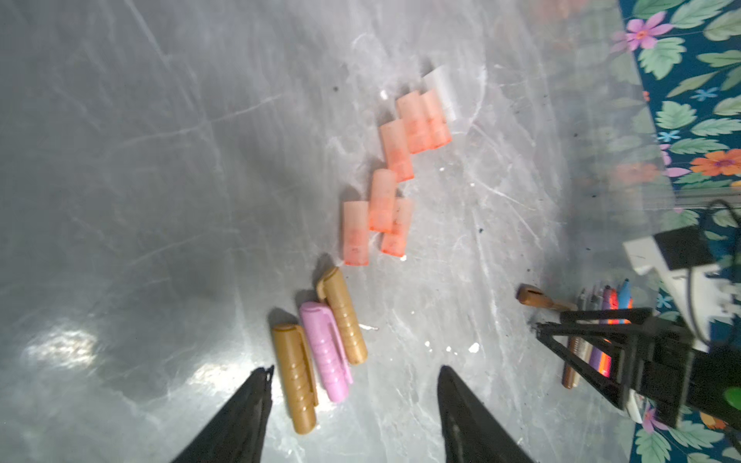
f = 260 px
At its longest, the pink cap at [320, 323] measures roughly 6cm.
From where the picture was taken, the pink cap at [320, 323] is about 14cm away.
